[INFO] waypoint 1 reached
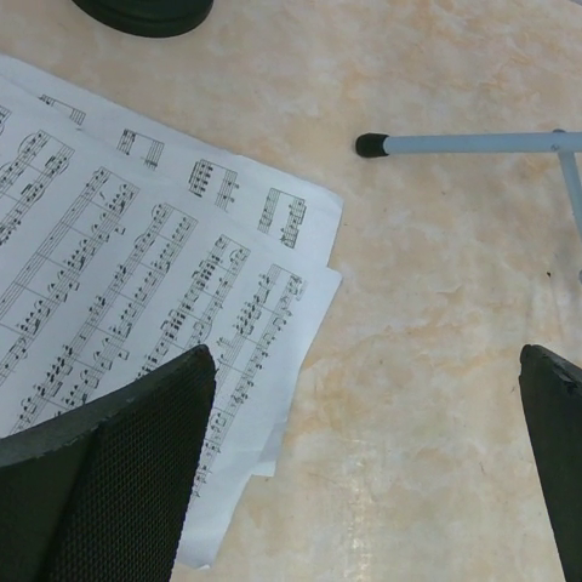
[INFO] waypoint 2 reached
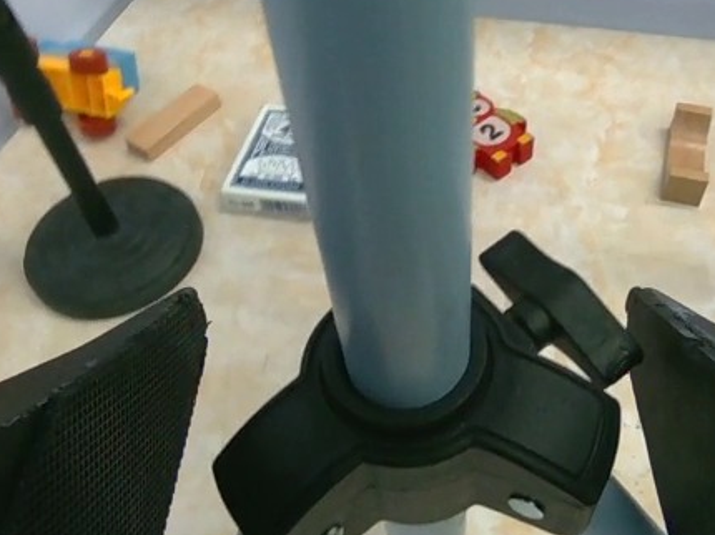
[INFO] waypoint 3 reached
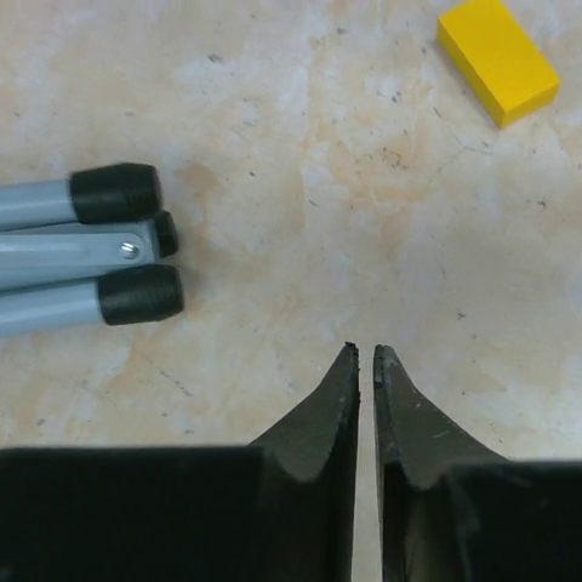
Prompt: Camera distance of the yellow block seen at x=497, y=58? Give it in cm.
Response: 19.8 cm.

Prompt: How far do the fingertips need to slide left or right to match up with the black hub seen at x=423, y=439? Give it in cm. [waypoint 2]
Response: 0.1 cm to the right.

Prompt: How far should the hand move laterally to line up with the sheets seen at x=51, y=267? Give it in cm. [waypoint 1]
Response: 19.0 cm to the left.

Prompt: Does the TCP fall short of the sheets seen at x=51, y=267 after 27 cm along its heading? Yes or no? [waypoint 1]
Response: No.

